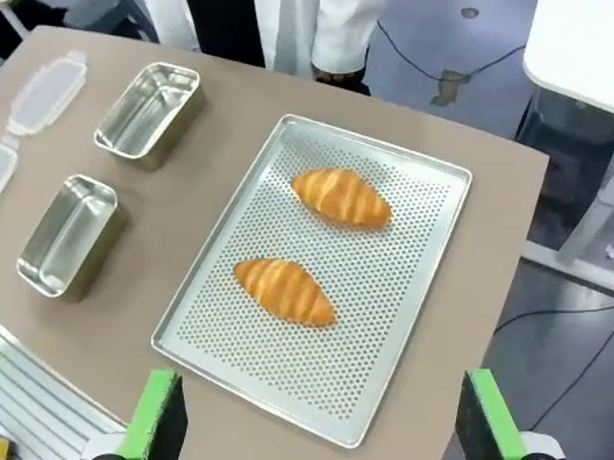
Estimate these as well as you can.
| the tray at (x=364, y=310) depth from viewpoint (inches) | 24.3 |
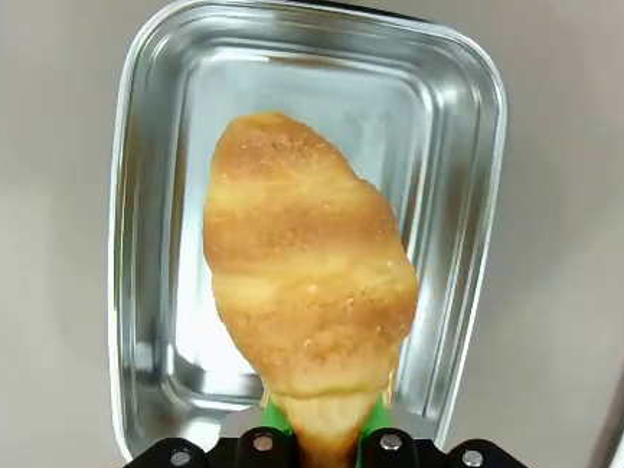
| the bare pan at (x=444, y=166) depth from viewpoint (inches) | 8.0 |
